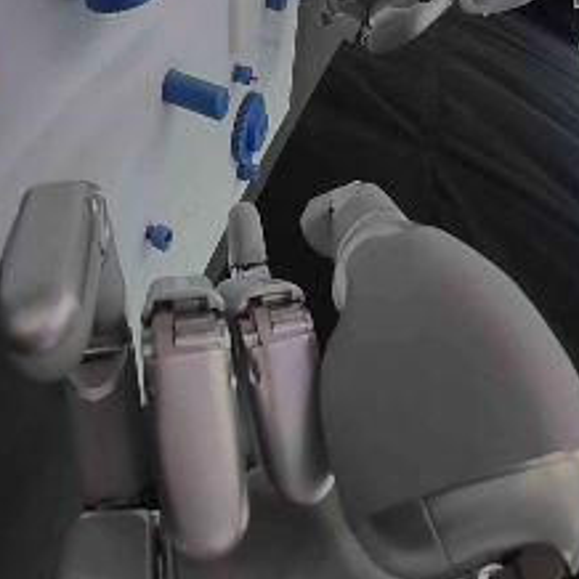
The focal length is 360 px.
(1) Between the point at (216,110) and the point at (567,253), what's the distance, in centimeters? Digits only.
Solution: 125.3
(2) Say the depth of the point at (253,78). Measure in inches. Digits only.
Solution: 11.8
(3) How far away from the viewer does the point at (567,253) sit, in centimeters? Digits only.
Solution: 97.1
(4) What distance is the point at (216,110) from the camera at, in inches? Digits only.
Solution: 7.2
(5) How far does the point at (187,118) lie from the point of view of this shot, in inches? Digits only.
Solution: 8.9
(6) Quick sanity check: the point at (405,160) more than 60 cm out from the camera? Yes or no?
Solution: Yes
